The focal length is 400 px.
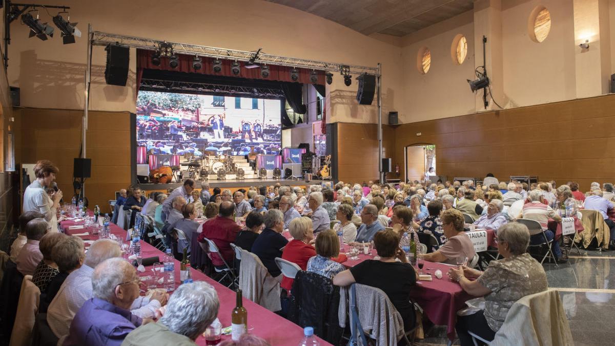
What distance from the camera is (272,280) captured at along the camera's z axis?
3717mm

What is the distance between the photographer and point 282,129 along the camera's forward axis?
2212 cm

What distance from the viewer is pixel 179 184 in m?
13.8

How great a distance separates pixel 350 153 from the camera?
17016 mm

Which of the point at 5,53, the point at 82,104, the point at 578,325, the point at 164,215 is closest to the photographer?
the point at 578,325

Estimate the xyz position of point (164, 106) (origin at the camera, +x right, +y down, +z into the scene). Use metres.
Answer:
(-6.35, -2.93, 17.75)

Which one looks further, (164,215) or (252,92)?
(252,92)

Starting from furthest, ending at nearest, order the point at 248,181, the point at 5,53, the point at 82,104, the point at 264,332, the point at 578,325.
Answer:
the point at 248,181 > the point at 82,104 > the point at 5,53 > the point at 578,325 > the point at 264,332

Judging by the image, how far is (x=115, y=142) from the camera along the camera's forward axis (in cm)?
1303

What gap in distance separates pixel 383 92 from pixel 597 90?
318 inches

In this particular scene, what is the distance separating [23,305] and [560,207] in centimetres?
813

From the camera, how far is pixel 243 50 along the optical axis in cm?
1497

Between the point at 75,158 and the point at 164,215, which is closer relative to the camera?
the point at 164,215

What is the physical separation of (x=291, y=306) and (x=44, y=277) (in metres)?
1.78

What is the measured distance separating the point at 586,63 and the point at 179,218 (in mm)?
12227

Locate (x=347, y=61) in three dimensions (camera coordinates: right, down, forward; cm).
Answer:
(169, -475, 1700)

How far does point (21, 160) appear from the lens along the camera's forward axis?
11836 millimetres

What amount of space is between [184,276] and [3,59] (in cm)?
833

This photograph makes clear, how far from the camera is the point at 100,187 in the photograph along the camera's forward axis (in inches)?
505

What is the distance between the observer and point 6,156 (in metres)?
8.43

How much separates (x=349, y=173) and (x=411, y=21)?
6651 mm

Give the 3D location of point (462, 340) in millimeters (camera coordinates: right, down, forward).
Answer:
(1155, 1248, 2980)

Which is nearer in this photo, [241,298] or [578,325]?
[241,298]
